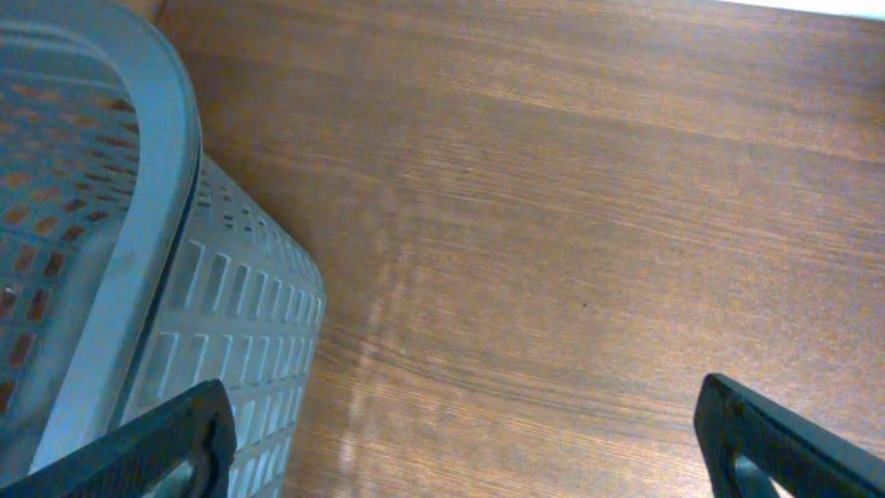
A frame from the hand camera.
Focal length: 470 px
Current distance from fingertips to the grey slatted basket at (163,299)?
11.7 cm
